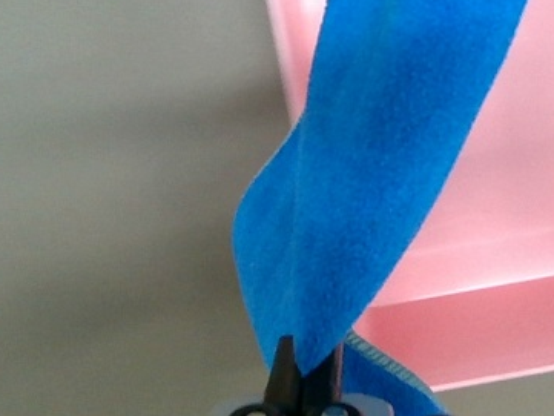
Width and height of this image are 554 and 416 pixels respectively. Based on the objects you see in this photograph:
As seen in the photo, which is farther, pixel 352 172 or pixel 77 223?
pixel 77 223

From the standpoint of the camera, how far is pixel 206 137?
0.443 meters

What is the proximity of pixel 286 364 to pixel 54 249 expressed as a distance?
37.9 centimetres

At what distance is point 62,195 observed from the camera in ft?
1.535

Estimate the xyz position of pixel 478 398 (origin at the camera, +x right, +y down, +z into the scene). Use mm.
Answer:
(170, 161, 502)

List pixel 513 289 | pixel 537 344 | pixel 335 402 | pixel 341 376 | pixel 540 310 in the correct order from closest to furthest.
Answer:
pixel 335 402 < pixel 341 376 < pixel 537 344 < pixel 540 310 < pixel 513 289

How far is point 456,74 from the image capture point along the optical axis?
5.48 inches

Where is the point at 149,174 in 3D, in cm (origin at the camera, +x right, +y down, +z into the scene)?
(-9.4, -2.6, 45.6)

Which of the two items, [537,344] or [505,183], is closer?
[537,344]

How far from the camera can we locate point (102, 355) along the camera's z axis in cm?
51.4

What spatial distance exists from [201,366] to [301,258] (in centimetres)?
38.6

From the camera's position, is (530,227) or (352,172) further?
(530,227)

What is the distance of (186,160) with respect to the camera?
0.450m

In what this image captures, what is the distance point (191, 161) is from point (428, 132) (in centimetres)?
32.6

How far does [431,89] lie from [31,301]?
44.0 cm

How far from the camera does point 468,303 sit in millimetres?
452

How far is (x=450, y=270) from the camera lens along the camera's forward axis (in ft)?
1.509

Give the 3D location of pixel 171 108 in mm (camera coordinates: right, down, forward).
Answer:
(-76, -73, 437)

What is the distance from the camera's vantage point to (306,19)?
40.4 centimetres

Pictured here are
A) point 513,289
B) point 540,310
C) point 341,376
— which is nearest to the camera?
point 341,376

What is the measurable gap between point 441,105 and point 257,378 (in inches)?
16.11

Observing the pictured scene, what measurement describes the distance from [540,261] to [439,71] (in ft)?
1.187

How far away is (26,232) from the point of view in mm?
481
